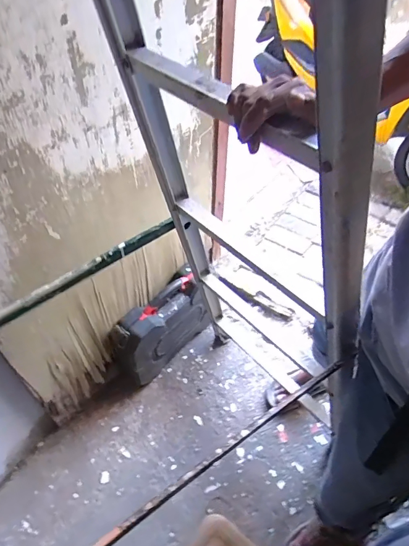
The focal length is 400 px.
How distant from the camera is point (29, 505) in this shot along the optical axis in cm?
114.9

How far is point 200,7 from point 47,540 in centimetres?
137.9

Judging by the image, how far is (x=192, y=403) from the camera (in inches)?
52.87

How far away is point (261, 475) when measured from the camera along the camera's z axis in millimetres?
1205

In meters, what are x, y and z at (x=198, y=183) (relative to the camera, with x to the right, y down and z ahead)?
(-0.019, -0.264, 1.197)

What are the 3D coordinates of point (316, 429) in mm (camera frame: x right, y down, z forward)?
(355, 496, 1278)

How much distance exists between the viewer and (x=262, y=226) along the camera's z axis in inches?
81.47

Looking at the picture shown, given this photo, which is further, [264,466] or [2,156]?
[264,466]

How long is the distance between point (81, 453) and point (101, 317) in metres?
0.457

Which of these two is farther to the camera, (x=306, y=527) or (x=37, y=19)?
(x=306, y=527)

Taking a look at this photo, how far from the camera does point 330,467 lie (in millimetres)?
728

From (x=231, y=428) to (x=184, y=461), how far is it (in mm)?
176

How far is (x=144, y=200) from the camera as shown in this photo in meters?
1.038

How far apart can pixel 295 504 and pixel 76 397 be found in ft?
2.317

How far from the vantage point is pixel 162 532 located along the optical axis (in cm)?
110.4

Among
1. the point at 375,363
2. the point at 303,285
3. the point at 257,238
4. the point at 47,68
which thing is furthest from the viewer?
the point at 257,238

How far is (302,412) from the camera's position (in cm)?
130.7

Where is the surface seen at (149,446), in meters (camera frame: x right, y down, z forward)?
(-0.169, 0.534, 1.250)

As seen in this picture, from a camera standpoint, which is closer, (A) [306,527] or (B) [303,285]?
(A) [306,527]

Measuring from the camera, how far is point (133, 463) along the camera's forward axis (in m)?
1.214

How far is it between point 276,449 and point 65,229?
35.85 inches

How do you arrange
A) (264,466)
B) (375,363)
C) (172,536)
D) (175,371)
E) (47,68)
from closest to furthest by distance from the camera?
(375,363) < (47,68) < (172,536) < (264,466) < (175,371)

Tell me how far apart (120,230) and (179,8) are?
1.629 ft
